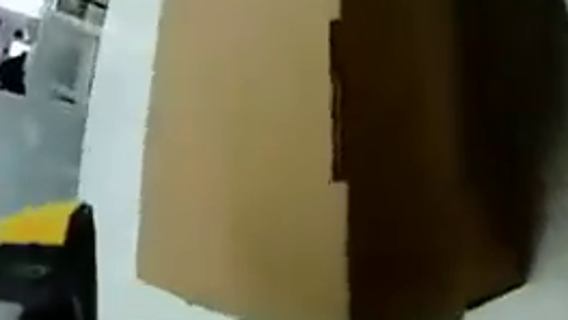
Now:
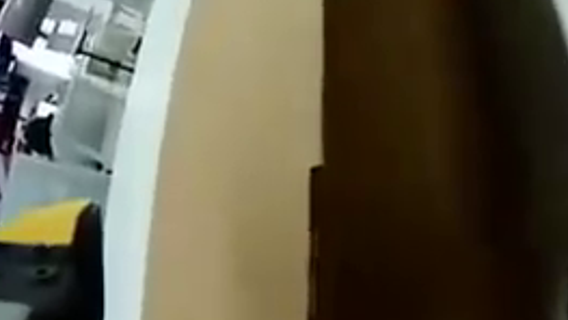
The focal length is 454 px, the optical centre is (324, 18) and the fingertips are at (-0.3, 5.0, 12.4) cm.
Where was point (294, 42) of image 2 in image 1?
out of view
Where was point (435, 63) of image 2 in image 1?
out of view
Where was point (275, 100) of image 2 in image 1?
[288, 4]
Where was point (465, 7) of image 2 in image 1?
out of view
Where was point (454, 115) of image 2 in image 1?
[451, 11]
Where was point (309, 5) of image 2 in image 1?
out of view
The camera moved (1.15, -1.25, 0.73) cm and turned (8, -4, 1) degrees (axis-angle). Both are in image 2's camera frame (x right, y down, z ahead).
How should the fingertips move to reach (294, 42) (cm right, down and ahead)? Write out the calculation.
Same point in image 1: out of view, so can't triangulate
Estimated depth ≈ 14.1 cm
Right of the camera = (x − centre x) × depth ÷ focal length = (294 − 324) × 14.1 ÷ 454 = -0.9 cm
Down from the camera = (y − centre y) × depth ÷ focal length = (42 − 18) × 14.1 ÷ 454 = 0.7 cm
Offset = (right, down, depth) − fingertips = (-0.9, 0.7, 14.1) − (-0.3, 5.0, 12.4) = (-0.6, -4.3, 1.7) cm
Is that point where the fingertips would close? no
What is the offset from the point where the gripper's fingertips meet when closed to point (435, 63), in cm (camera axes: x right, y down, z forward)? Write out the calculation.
Same point in image 1: out of view, so can't triangulate
Estimated depth ≈ 15.8 cm
Right of the camera = (x − centre x) × depth ÷ focal length = (435 − 324) × 15.8 ÷ 454 = 3.9 cm
Down from the camera = (y − centre y) × depth ÷ focal length = (63 − 18) × 15.8 ÷ 454 = 1.6 cm
Offset = (right, down, depth) − fingertips = (3.9, 1.6, 15.8) − (-0.3, 5.0, 12.4) = (4.2, -3.4, 3.4) cm
Is that point where the fingertips would close? no
